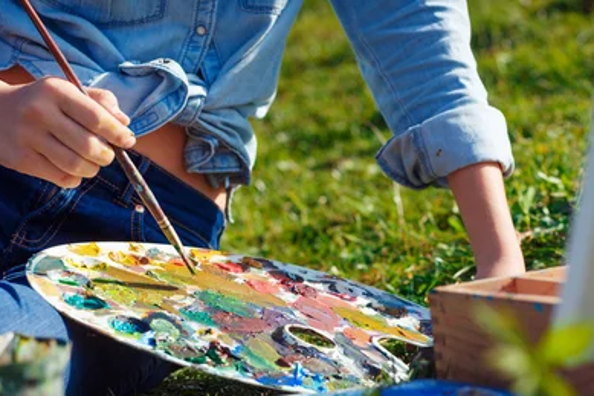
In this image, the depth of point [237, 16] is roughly 4.9 ft.
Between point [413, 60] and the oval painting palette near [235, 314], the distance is 1.0 ft.
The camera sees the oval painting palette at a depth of 4.6 ft.
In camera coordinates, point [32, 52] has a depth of 4.8 ft.
